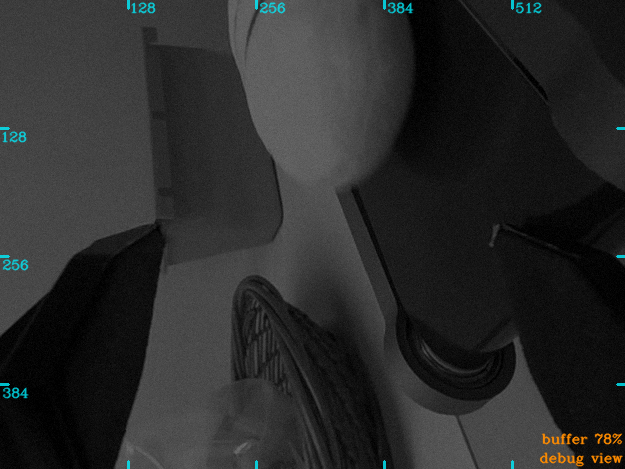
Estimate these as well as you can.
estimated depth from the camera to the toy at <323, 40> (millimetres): 105
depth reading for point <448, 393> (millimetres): 137
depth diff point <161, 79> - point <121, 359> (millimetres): 478
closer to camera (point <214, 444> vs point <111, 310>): point <111, 310>
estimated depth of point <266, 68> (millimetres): 118
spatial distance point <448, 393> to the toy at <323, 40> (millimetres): 97
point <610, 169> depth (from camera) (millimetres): 73
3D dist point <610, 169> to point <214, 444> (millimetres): 333
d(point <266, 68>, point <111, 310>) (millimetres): 71
